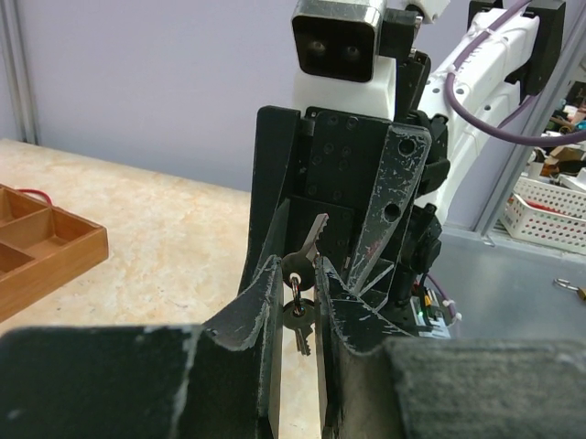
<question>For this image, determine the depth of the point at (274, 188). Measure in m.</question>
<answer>0.19 meters</answer>
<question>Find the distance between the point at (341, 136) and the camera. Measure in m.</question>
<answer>0.19 meters</answer>
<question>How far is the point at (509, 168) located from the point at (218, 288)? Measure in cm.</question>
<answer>62 centimeters</answer>
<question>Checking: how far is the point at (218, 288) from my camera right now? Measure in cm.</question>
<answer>47 centimeters</answer>
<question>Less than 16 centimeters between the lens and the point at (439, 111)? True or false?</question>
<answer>False</answer>
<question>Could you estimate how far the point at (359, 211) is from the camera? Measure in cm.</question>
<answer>20 centimeters</answer>
